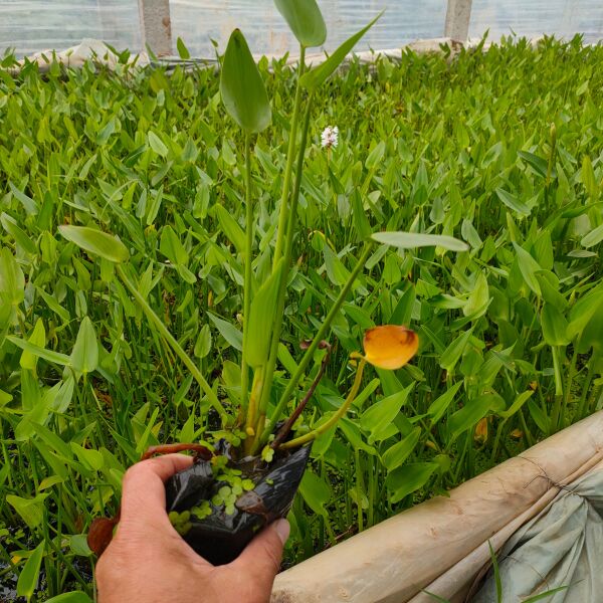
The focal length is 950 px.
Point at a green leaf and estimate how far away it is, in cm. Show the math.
Location: (262, 320)
Endpoints: (251, 367), (281, 259)
Apparent span = sqrt((281 - 251)^2 + (367 - 259)^2) = 112 px
Real span: about 6.5 cm
Depth = focal length * real span / apparent span = 950 * 6.5 / 112 = 55.1 cm
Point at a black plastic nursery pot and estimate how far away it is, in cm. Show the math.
Location: (239, 506)
Endpoints: (177, 527), (309, 457)
Apparent span = sqrt((309 - 177)^2 + (527 - 457)^2) = 149 px
Real span: about 8.8 cm
Depth = focal length * real span / apparent span = 950 * 8.8 / 149 = 56.1 cm
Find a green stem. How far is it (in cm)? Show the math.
Location: (284, 276)
Endpoints: (257, 436), (309, 98)
Apparent span = sqrt((309 - 257)^2 + (436 - 98)^2) = 342 px
Real span: about 21.1 cm
Depth = focal length * real span / apparent span = 950 * 21.1 / 342 = 58.6 cm
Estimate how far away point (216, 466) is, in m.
0.582
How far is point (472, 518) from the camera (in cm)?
68.8
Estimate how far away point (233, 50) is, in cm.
54.0
